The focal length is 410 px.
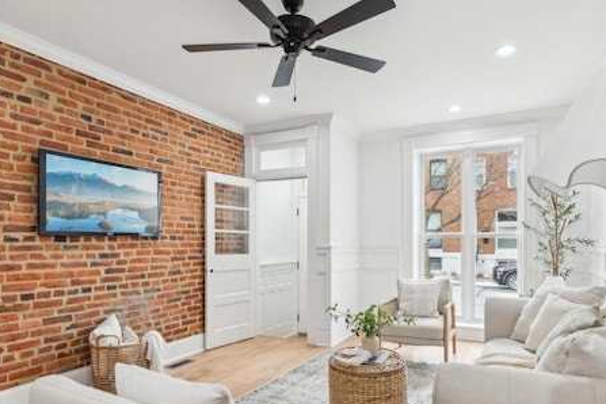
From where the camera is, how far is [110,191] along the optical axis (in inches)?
139

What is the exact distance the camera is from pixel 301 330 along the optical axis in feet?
18.3

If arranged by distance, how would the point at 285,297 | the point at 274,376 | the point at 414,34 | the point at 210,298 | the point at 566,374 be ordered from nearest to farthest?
the point at 566,374, the point at 414,34, the point at 274,376, the point at 210,298, the point at 285,297

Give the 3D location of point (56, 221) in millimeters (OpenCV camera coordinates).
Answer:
(-1818, 154, 3119)

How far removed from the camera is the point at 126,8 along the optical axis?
2.66 m

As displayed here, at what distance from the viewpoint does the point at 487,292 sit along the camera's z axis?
16.1ft

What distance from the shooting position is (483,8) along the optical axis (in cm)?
256

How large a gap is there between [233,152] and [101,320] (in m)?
2.41

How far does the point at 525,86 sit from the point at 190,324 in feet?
13.3

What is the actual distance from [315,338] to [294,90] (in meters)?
2.69

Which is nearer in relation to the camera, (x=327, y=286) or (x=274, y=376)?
(x=274, y=376)

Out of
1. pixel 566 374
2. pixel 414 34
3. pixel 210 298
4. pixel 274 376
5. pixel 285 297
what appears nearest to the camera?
pixel 566 374

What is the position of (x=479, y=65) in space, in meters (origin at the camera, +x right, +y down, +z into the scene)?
(1.45, -1.11, 3.37)

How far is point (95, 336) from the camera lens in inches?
125

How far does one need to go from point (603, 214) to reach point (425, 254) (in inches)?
82.9

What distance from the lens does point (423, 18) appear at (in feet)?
8.79

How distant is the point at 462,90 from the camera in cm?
391

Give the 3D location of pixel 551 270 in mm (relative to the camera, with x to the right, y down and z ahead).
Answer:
(2651, 734, 4222)

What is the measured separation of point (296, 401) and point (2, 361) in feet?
6.58

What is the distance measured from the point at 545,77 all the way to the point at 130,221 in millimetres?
3874

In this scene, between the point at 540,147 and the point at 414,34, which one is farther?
the point at 540,147

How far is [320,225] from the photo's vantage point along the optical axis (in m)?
4.72

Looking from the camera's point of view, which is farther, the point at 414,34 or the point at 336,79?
the point at 336,79
